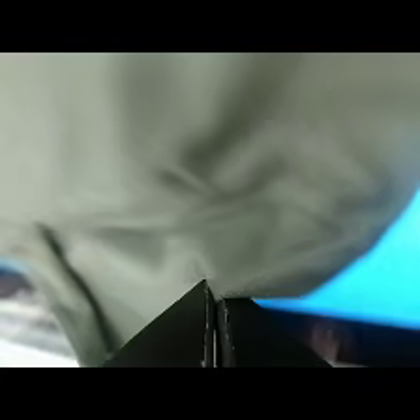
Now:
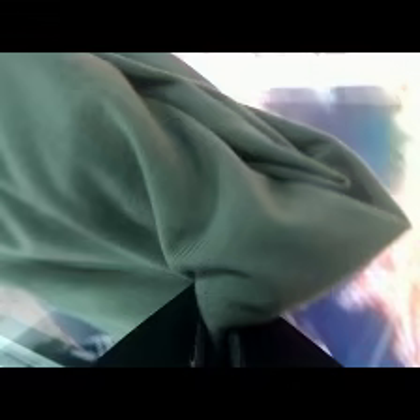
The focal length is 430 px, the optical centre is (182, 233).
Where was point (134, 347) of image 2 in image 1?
on the gripper
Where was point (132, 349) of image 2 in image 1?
on the gripper
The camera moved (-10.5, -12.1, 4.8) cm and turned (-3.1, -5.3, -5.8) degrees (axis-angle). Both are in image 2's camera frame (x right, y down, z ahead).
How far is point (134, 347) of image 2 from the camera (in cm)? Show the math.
Same point in image 1: it moves with the camera, so can't triangulate
Estimated depth ≈ 11.1 cm
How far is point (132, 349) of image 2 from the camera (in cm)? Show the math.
Same point in image 1: it moves with the camera, so can't triangulate
Estimated depth ≈ 11.0 cm
